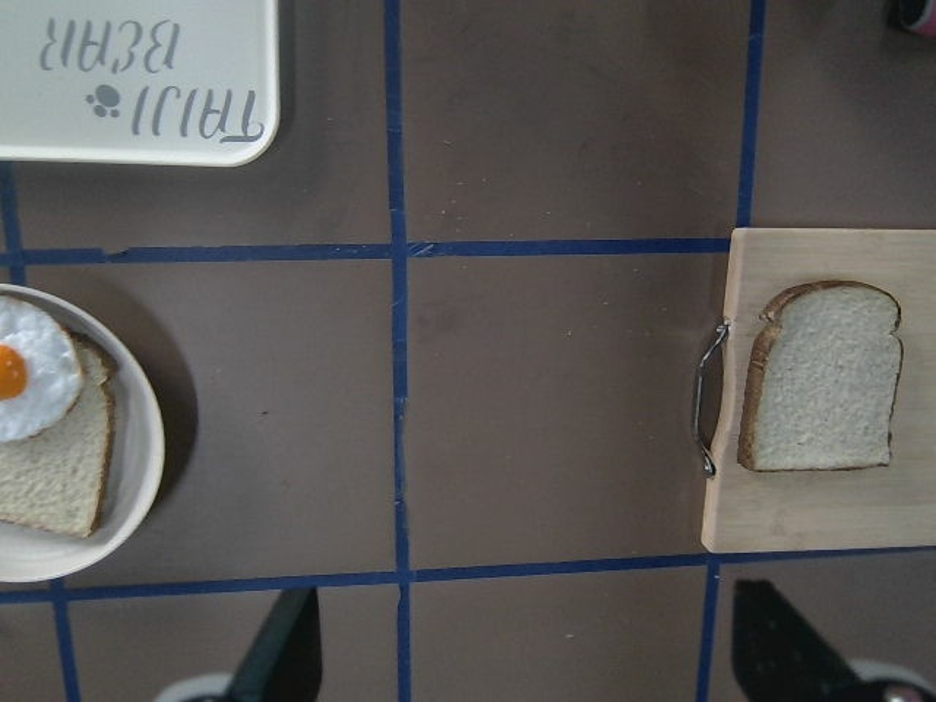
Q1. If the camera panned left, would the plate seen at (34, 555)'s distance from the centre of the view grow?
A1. no

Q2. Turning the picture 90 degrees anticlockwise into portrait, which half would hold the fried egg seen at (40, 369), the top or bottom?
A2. bottom

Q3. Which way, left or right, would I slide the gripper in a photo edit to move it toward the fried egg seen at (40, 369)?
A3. left

